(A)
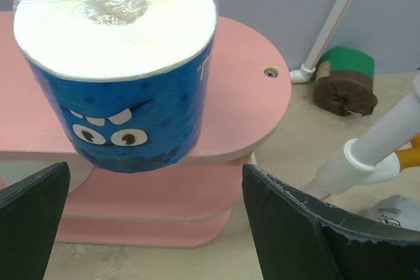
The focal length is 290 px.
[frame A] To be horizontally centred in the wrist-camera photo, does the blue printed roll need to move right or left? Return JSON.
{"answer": "right"}
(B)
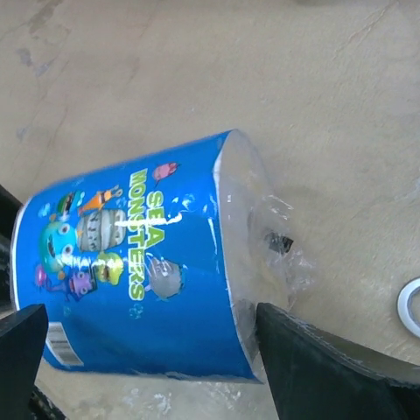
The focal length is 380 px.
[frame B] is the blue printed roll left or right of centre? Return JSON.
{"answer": "left"}
